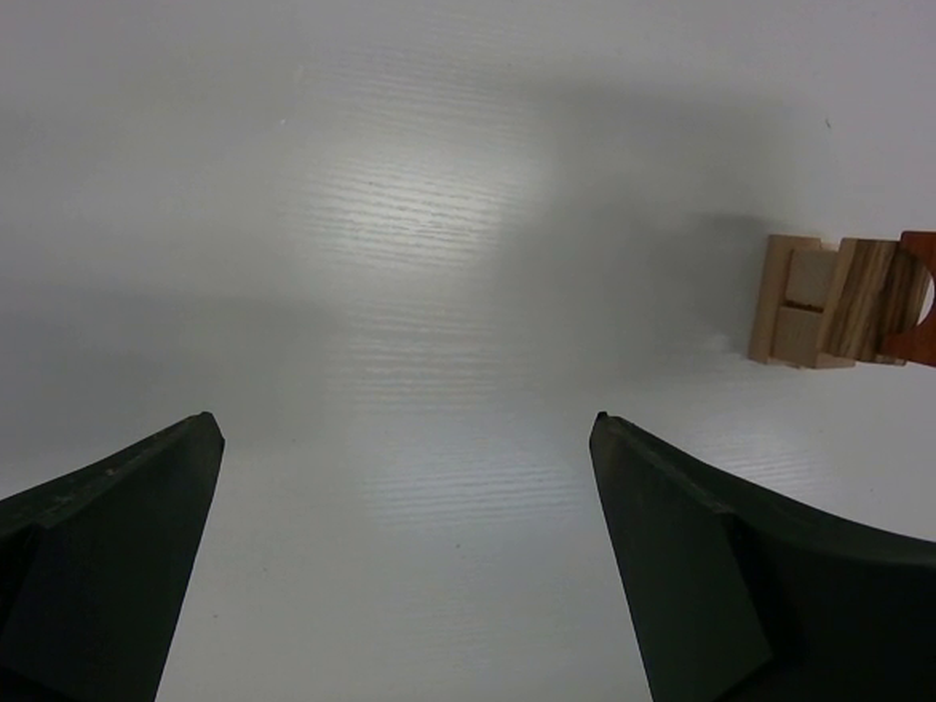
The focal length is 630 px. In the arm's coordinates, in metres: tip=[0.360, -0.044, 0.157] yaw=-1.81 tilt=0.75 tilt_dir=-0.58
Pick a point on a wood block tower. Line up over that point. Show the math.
Wood block tower: pixel (837, 302)
Where the gripper would land: (316, 338)
Offset right in the picture ~ 0.261 m
Offset up in the picture ~ 0.012 m
Picture right, in the arm's axes = (cos(yaw), sin(yaw)) = (cos(-1.81), sin(-1.81)) = (-0.237, -0.972)
Picture up, in the arm's axes = (-sin(yaw), cos(yaw)) = (0.972, -0.237)
Move = offset right * picture right + offset up * picture up = 0.261 * (-0.237, -0.972) + 0.012 * (0.972, -0.237) = (-0.050, -0.257) m
New position = tip + move = (0.360, -0.044) + (-0.050, -0.257) = (0.310, -0.301) m
Length of the move = sqrt((-0.050)**2 + (-0.257)**2) = 0.262 m
Lined up before moving (within 0.02 m)? 0.262 >= 0.02, so no
